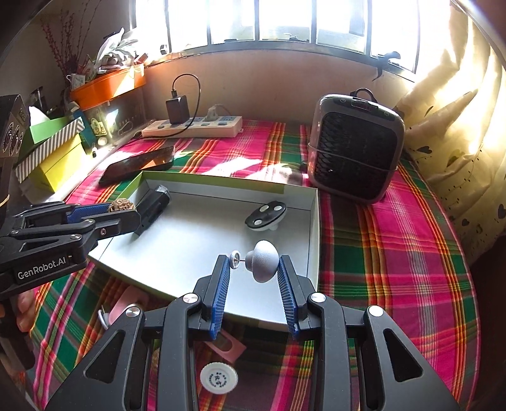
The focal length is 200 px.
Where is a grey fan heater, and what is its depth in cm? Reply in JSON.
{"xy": [356, 147], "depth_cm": 19.0}
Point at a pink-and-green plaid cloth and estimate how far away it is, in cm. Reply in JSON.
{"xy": [395, 253], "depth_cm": 18.2}
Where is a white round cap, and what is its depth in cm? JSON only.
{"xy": [219, 378], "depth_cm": 9.8}
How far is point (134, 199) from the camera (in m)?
0.24
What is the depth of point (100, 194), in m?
0.27
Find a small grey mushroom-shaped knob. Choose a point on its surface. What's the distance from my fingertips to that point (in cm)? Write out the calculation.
Where the fingertips would meet: at (253, 265), depth: about 12.9 cm
Small grey mushroom-shaped knob: at (263, 260), depth: about 11.0 cm
Forward = object depth - fingertip depth = 11.0 - 12.9 = -1.9 cm
Right of the fingertips: about 0.6 cm
Down from the fingertips: about -0.9 cm
Straight-line distance = sqrt(forward^2 + right^2 + down^2) = sqrt((-1.9)^2 + 0.6^2 + (-0.9)^2) = 2.2 cm
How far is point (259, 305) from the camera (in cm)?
15.4
